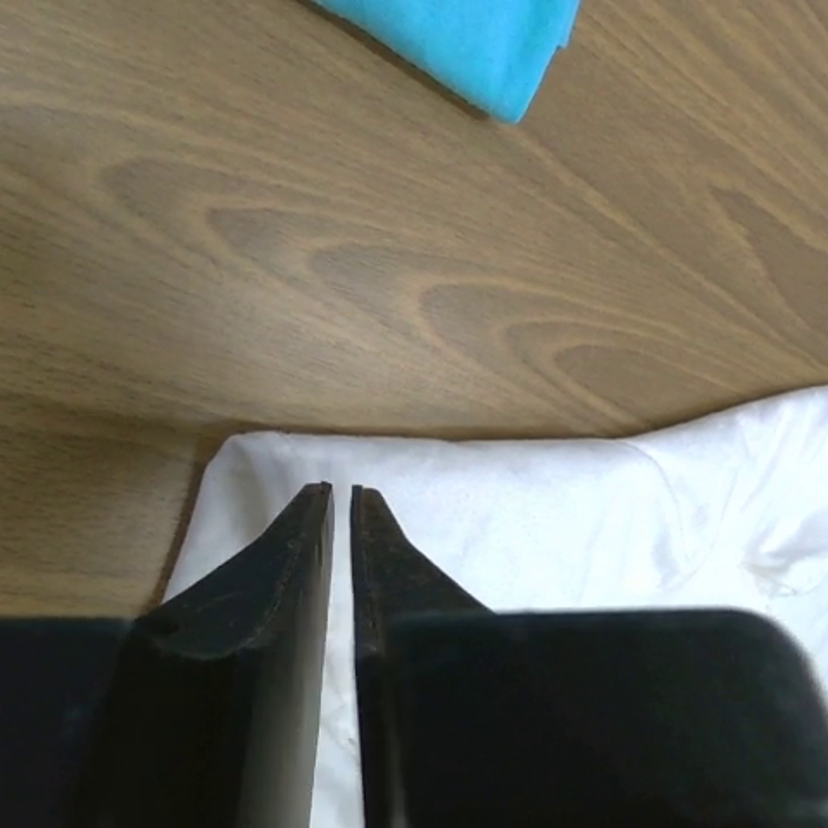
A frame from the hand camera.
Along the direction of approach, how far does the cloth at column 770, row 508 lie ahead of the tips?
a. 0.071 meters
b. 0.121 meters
a
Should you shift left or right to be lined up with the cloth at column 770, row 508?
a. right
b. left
a
